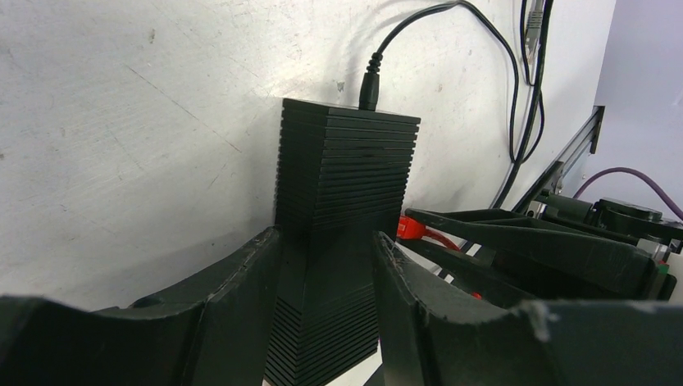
[request] From this vantage point, how far off is the point at (106,129)? In centimetres, please.
[reply] roughly 10.6 centimeters
[request] Verify: the point at (617,229) has smaller depth from the camera than the point at (9,276). (yes/no)
[reply] no
[request] Identify the one closer to the camera: the point at (444,248) or the point at (598,263).
[reply] the point at (598,263)
[request] Which is nearest the camera out of the point at (564,104) and the point at (60,206)?
[reply] the point at (60,206)
